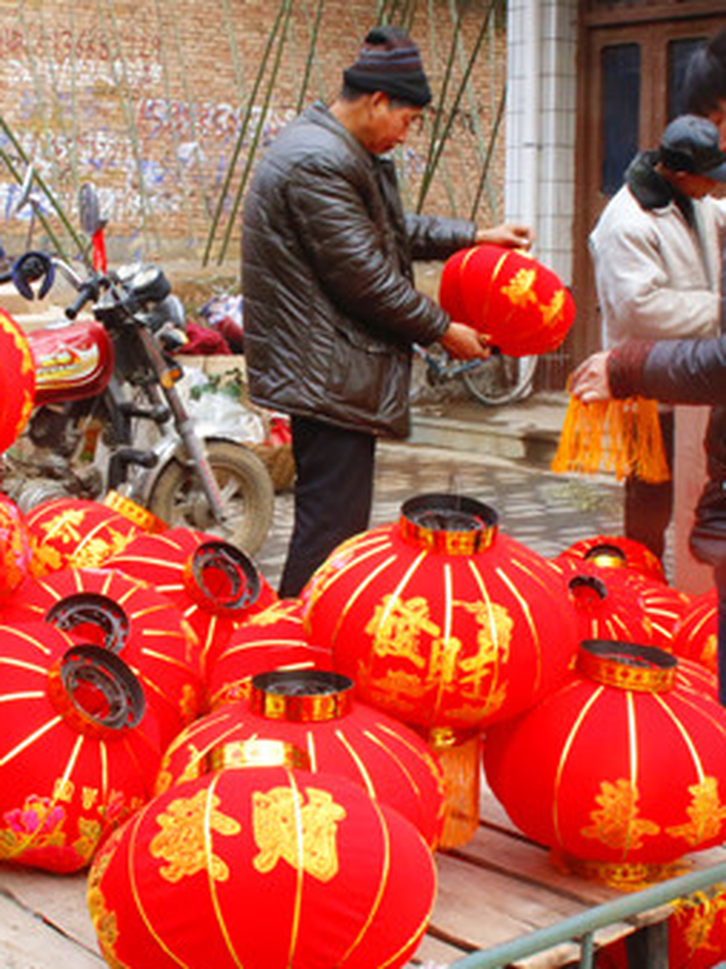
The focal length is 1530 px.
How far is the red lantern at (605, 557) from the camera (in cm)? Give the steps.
Endpoints: (559, 553), (665, 577)
True span ≈ 29.6 cm
Span in the image = √((665 - 559)² + (577 - 553)²) = 109 px
Depth = focal length × true span / span in the image = 1530 × 29.6 / 109 = 415.5 cm
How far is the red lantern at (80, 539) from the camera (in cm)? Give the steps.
Endpoints: (26, 535), (154, 520)
True span ≈ 30.6 cm
Span in the image = √((154 - 26)² + (535 - 520)²) = 129 px
Depth = focal length × true span / span in the image = 1530 × 30.6 / 129 = 362.9 cm
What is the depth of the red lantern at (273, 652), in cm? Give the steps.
Endpoints: (207, 705), (324, 654)
True span ≈ 23.9 cm
Span in the image = √((324 - 207)² + (705 - 654)²) = 128 px
Depth = focal length × true span / span in the image = 1530 × 23.9 / 128 = 285.7 cm
